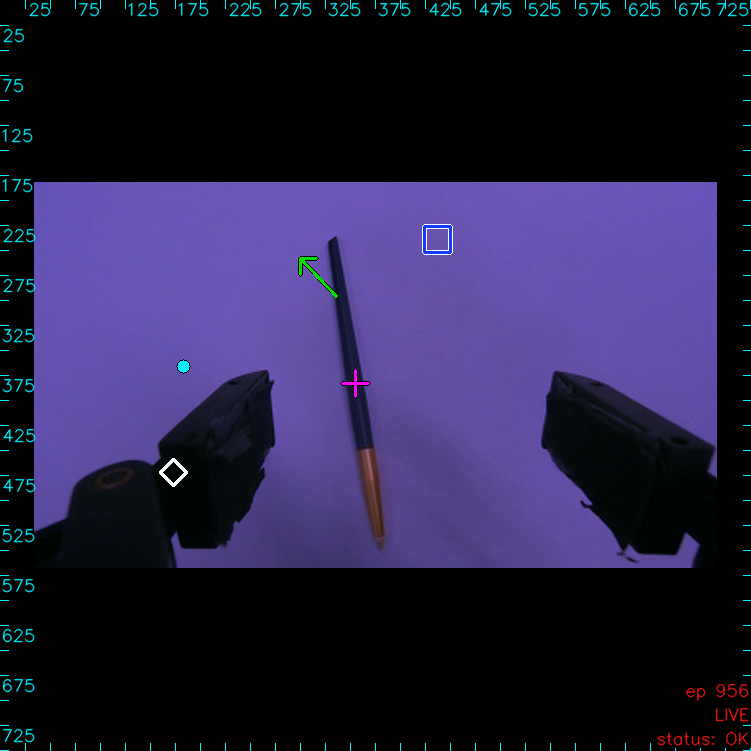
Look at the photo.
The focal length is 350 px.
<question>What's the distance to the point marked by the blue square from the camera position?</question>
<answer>187 mm</answer>
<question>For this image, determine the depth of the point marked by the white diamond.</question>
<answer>66 mm</answer>
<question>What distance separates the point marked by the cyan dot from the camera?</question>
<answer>165 mm</answer>
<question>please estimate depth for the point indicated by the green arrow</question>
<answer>181 mm</answer>
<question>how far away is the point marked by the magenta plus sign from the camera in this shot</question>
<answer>162 mm</answer>
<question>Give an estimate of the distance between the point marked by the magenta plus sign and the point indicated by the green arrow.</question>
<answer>74 mm</answer>
